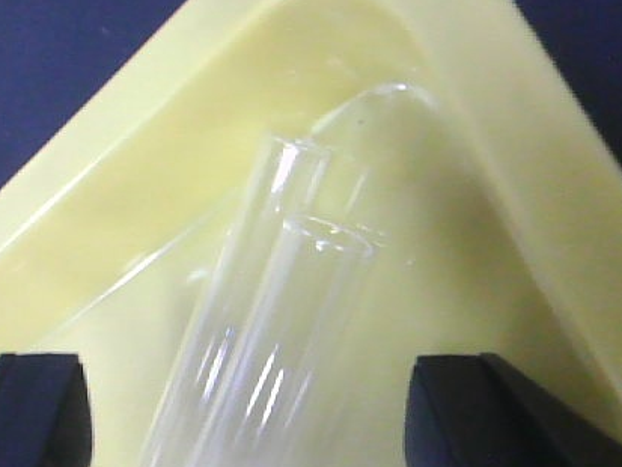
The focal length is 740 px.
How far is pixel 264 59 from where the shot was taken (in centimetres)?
13.2

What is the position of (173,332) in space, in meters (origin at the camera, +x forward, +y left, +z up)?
(0.172, 0.032, -0.023)

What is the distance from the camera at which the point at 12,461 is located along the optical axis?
8.2cm

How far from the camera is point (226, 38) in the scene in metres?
0.13

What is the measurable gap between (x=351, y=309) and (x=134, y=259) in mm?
63

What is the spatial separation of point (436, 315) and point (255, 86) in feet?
0.17

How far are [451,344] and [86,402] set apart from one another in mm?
62

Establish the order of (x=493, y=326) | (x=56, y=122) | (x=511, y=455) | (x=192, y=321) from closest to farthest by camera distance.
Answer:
(x=511, y=455) < (x=493, y=326) < (x=192, y=321) < (x=56, y=122)

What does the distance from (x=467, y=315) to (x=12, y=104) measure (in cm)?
16.1

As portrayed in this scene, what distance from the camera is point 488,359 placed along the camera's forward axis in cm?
11.1

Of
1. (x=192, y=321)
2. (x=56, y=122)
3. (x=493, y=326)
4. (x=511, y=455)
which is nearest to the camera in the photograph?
(x=511, y=455)

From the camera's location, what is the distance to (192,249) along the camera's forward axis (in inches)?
6.72

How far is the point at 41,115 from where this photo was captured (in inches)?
8.45

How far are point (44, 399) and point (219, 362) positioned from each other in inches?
2.66

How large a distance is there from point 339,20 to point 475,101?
33 mm

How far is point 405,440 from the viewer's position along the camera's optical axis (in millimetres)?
116

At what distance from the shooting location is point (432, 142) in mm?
136

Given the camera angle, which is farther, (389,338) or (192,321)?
(192,321)

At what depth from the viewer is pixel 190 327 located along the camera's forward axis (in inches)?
6.51

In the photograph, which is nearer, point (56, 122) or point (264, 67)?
point (264, 67)

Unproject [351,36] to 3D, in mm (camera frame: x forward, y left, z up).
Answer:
(128, -7, 34)

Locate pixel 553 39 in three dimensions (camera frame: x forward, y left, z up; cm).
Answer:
(12.7, -4.0, 3.2)

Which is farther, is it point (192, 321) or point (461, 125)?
point (192, 321)
